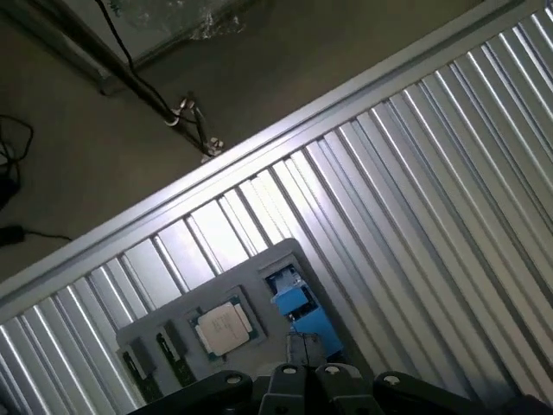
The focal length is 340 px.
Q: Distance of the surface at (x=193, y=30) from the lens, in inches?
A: 42.8 inches
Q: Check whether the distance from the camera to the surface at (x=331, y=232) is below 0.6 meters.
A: yes
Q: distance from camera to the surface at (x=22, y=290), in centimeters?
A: 34.6 centimeters
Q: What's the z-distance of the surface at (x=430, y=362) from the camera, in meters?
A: 0.340 meters
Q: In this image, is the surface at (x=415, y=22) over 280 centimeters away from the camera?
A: no
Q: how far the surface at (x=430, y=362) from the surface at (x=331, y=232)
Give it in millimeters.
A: 165 millimeters
